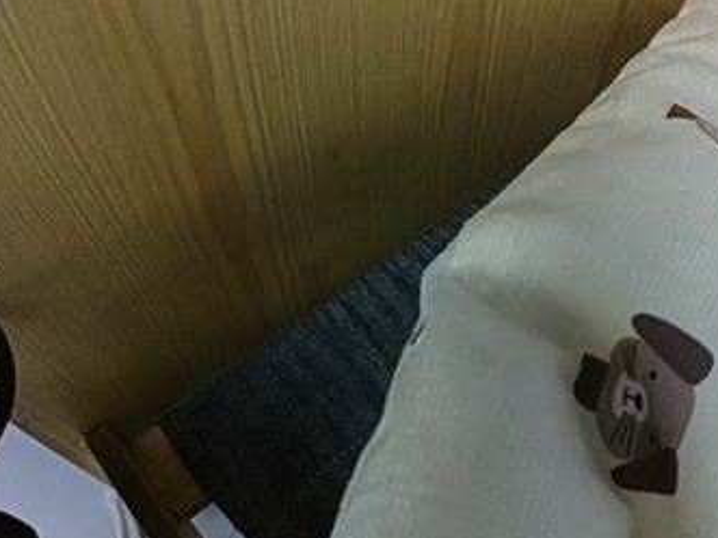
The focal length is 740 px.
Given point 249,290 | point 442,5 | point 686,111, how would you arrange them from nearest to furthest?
point 686,111, point 442,5, point 249,290

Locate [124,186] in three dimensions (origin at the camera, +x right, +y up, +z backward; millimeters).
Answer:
(-58, 20, -178)

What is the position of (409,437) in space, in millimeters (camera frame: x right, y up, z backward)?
(7, -24, -103)

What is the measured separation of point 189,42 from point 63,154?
37mm

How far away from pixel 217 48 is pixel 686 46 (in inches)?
5.36

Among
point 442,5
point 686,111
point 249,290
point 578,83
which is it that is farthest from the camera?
point 578,83

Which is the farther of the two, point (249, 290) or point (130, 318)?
point (249, 290)

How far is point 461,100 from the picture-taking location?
0.25 metres

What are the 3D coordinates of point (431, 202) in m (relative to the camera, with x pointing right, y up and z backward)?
(0.028, 0.026, -0.290)

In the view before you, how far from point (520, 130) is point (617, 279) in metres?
0.17

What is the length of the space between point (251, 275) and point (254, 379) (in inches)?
1.95

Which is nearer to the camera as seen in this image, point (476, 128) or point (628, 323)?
point (628, 323)

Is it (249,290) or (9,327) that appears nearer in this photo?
(9,327)

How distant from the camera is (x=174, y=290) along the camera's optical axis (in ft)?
0.73

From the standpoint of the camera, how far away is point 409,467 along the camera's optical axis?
9.8 cm

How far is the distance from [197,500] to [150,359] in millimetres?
54

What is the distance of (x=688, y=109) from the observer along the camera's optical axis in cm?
17.6

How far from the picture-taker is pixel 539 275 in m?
0.13

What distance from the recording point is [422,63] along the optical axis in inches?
8.66

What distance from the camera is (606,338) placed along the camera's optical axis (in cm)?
13.3

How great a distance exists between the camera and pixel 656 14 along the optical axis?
29.4 centimetres

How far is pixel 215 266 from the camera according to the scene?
8.97 inches

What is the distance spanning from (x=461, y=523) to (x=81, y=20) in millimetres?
116
